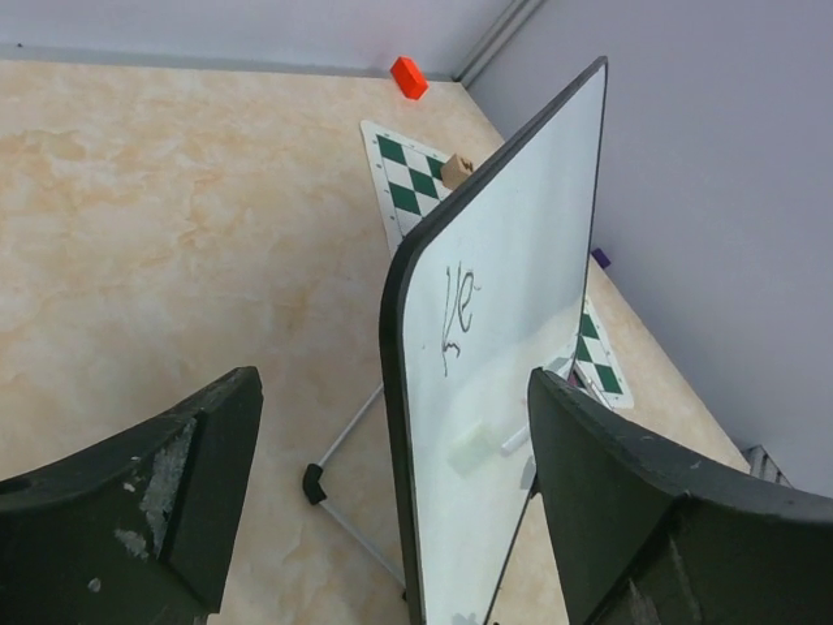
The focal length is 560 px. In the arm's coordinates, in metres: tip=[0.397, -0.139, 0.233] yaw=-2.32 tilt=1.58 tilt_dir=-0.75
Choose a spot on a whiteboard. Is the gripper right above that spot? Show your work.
Whiteboard: at (482, 305)
Going straight down, the gripper lands at: (163, 580)
Error right in the image ~ 0.054 m
Error up in the image ~ 0.065 m
Image right, in the arm's axes = (cos(yaw), sin(yaw)) = (cos(-2.32), sin(-2.32)) = (-0.681, -0.732)
Image up, in the arm's axes = (-sin(yaw), cos(yaw)) = (0.732, -0.681)
Move = error right * image right + error up * image up = 0.054 * (-0.681, -0.732) + 0.065 * (0.732, -0.681) = (0.011, -0.084) m
New position = tip + move = (0.397, -0.139) + (0.011, -0.084) = (0.408, -0.223) m
Length of the move = sqrt(0.011**2 + (-0.084)**2) = 0.085 m
Lined up (within 0.02 m)? 0.085 >= 0.02, so no
